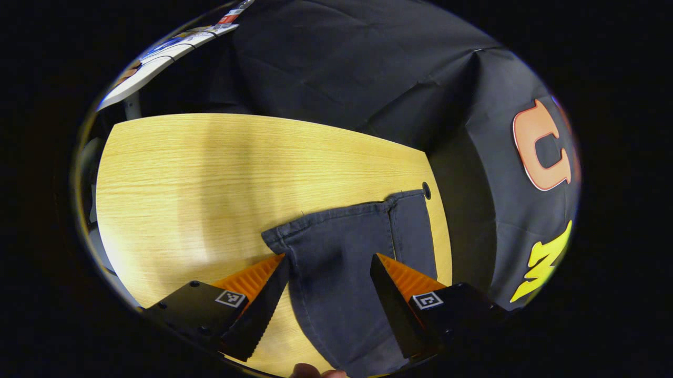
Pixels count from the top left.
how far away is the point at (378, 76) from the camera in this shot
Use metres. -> It's 0.411 m away.
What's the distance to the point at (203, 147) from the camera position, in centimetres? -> I'd say 12.6 cm.
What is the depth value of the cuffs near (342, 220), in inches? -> Somewhere near 7.8 in.
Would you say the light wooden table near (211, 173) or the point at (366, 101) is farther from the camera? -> The more distant is the point at (366, 101).
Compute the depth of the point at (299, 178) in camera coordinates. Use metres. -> The camera is 0.184 m from the point at (299, 178).
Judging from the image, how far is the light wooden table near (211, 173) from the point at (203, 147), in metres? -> Around 0.034 m, point to point.
